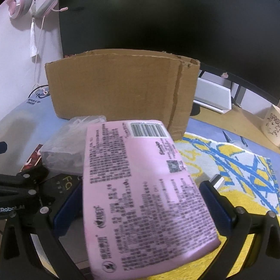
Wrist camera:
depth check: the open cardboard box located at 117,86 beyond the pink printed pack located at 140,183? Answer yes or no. Yes.
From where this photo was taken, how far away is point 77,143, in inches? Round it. 5 inches.
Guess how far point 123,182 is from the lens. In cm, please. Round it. 7 centimetres.
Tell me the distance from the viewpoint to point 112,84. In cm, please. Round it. 14 centimetres.
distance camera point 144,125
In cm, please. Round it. 10 centimetres.
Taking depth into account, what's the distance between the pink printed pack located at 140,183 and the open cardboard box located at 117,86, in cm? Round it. 11 centimetres.
